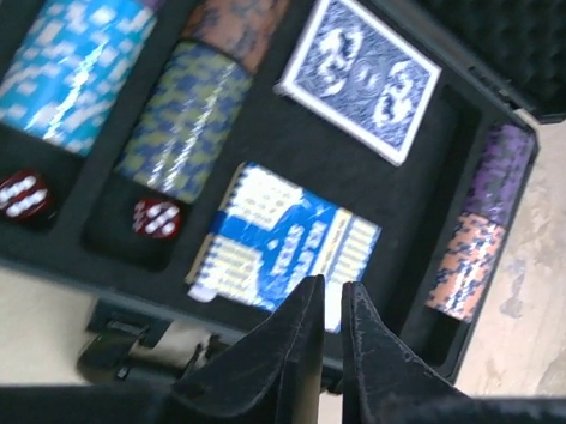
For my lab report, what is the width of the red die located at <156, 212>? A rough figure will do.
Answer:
2 cm.
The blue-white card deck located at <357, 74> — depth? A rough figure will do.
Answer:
29 cm.
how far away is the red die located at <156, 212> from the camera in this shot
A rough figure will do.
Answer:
25 cm.
